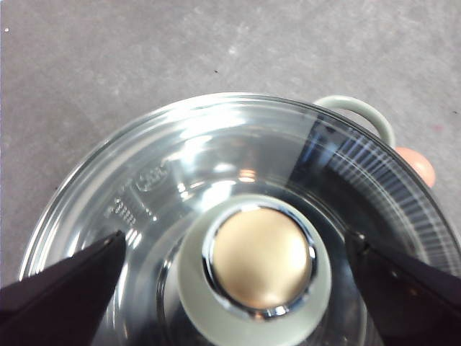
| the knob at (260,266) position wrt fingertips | 1.0 cm right / 0.8 cm down / 0.7 cm back. |
